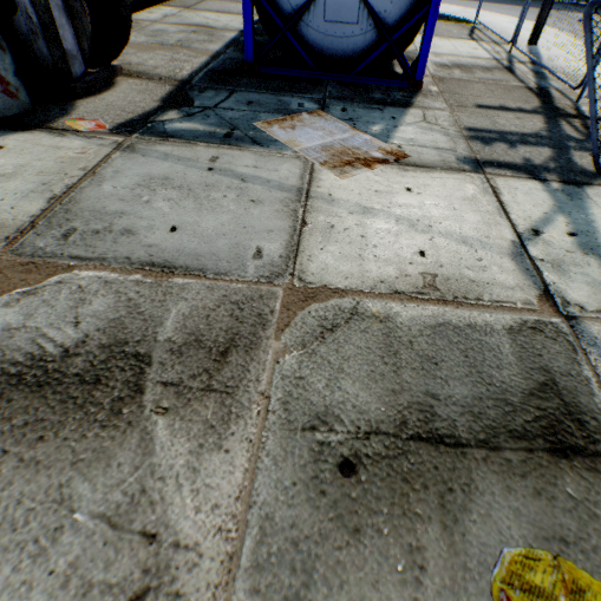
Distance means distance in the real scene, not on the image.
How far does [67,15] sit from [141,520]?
17.1 feet

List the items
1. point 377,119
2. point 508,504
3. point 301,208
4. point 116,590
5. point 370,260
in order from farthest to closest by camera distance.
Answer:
point 377,119
point 301,208
point 370,260
point 508,504
point 116,590

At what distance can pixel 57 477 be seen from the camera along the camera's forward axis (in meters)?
1.74

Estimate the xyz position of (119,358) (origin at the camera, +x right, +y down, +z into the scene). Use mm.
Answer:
(-972, 307, 2159)

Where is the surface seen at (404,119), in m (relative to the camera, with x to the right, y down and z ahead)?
(1.43, -2.48, 4.95)

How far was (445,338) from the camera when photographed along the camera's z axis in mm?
2315

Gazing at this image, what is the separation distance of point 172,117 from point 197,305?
3211 mm

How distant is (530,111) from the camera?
18.1ft

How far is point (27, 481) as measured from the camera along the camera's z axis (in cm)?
173

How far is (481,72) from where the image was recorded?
23.1 feet

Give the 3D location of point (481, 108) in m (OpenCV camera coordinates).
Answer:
(2.81, -2.99, 5.50)

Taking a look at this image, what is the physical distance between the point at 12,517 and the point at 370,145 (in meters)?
4.24

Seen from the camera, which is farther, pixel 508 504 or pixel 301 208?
pixel 301 208

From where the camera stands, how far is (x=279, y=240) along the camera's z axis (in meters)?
2.95

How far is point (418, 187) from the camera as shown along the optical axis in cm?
365

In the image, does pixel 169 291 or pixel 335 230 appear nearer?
pixel 169 291

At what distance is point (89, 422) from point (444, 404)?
1.77 metres

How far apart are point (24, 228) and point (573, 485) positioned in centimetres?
379

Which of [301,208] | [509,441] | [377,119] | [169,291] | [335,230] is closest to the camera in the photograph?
[509,441]

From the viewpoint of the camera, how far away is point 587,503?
1.67 meters

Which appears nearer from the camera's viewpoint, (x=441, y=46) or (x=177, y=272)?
(x=177, y=272)

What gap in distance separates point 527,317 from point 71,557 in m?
2.70

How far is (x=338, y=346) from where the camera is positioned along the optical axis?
2.25m
